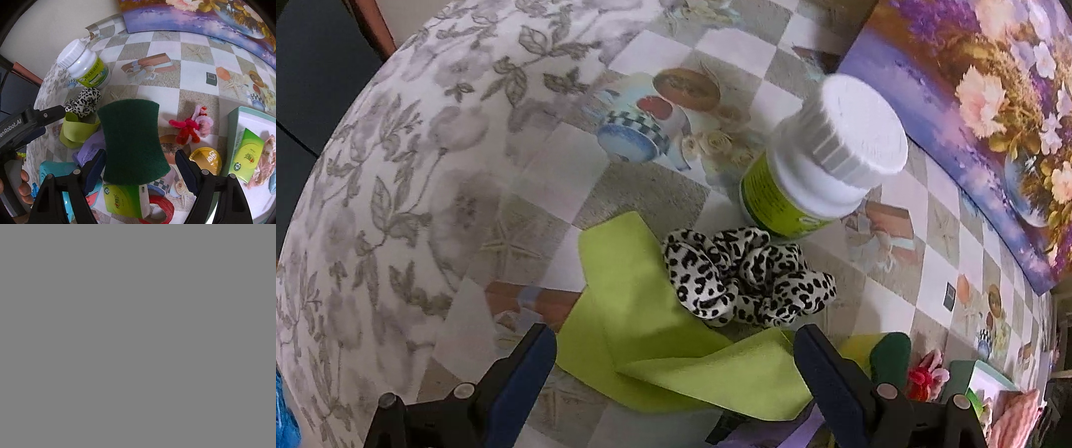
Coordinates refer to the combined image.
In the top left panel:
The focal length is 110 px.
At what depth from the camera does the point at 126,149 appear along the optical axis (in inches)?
3.90

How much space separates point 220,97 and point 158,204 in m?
0.178

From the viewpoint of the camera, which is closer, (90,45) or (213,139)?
(213,139)

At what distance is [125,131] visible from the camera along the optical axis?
0.105 m

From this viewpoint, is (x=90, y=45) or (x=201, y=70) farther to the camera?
(x=90, y=45)

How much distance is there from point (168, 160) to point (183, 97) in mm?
92

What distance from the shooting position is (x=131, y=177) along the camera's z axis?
0.297 ft

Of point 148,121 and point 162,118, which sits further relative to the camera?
point 162,118

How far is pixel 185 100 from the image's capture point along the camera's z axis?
0.141 metres

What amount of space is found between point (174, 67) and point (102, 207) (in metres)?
0.281

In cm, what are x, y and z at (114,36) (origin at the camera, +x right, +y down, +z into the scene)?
(-7.6, -25.3, 23.5)

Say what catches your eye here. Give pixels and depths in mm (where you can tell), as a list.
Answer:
- band [74, 133]
- gold tin [207, 160]: 102 mm
- scrunchie [84, 102]: 139 mm
- green box [246, 155]
- pale green tray [233, 124]
- dark green scouring sponge [133, 141]: 102 mm

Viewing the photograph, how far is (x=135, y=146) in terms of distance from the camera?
0.330 feet

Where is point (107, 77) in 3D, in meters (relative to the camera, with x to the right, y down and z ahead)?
(-0.060, -0.081, 0.179)

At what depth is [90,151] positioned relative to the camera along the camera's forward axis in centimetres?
12.4

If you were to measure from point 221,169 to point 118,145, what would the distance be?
0.136 metres

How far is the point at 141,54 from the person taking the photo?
0.604 feet

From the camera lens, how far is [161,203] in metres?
0.107
